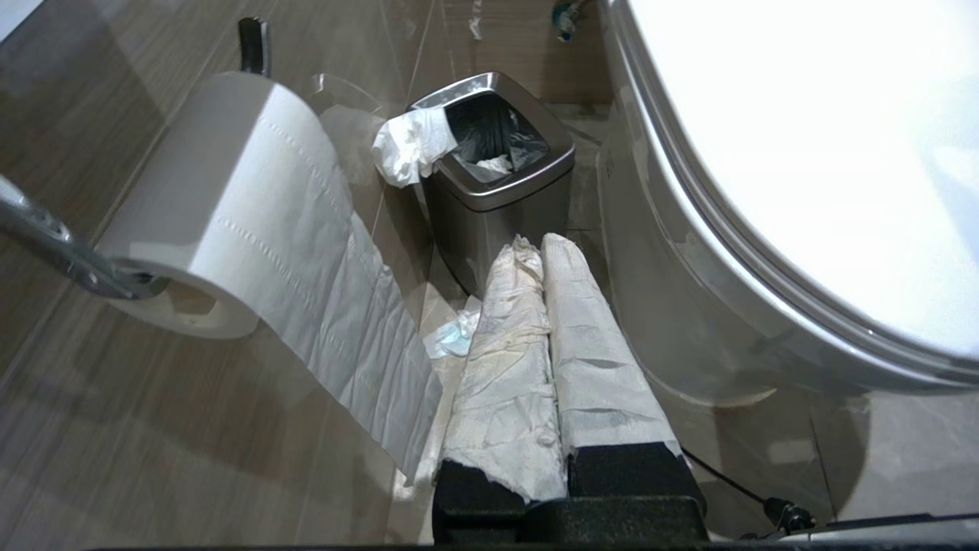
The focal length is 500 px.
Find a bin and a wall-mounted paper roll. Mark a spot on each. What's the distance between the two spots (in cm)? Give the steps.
Bin: at (491, 205), depth: about 61.9 cm
Wall-mounted paper roll: at (235, 223), depth: about 16.9 cm
Difference in the image plane: about 11.9 cm
Depth difference = 61.9 - 16.9 = 45.0 cm
Distance = sqrt(difference in the image plane^2 + depth difference^2) = sqrt(11.9^2 + 45.0^2) = 46.5 cm
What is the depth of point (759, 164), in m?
0.392
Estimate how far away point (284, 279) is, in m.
0.193
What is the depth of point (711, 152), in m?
0.402
